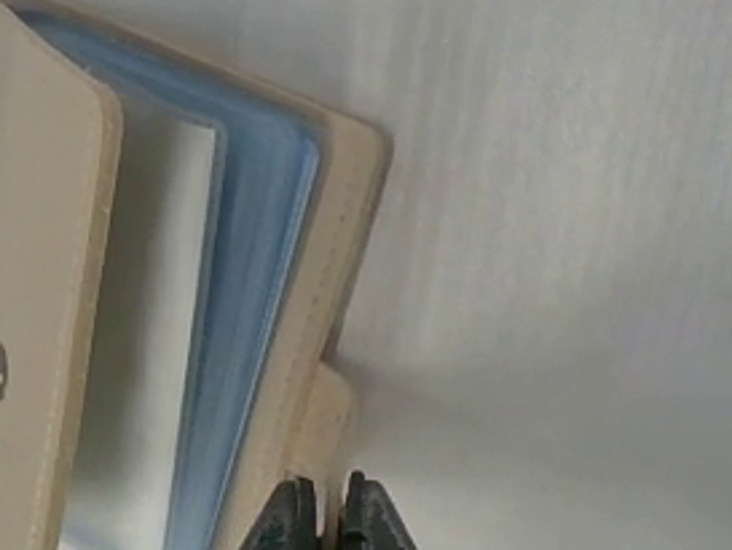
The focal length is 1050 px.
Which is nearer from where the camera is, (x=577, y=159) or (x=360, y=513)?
(x=360, y=513)

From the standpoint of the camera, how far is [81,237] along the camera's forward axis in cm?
14.6

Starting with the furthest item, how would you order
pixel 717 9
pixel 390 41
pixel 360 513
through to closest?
pixel 390 41 → pixel 717 9 → pixel 360 513

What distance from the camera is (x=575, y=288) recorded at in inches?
6.38

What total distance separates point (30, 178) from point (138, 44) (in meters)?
0.043

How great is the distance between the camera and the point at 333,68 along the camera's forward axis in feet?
0.575

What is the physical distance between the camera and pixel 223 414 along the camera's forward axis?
0.604ft

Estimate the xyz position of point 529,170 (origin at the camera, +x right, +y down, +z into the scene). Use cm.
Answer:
(2.5, -1.6, 16.2)

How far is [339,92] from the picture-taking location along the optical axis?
0.176 m

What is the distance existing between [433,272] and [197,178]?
4.2 centimetres

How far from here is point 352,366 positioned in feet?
0.600

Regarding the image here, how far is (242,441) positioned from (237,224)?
0.039 metres

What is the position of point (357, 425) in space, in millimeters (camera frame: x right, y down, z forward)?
(-1, 27, 184)

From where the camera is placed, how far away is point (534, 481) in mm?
170

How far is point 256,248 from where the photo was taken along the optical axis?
175 mm

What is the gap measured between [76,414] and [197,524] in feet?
0.158

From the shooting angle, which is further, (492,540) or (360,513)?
(492,540)

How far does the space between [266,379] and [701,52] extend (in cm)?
8.6

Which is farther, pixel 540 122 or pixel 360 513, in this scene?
pixel 540 122

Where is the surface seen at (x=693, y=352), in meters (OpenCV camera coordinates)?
(0.048, 0.012, 0.155)

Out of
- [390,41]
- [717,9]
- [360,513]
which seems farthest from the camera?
[390,41]

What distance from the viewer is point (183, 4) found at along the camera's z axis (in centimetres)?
18.7
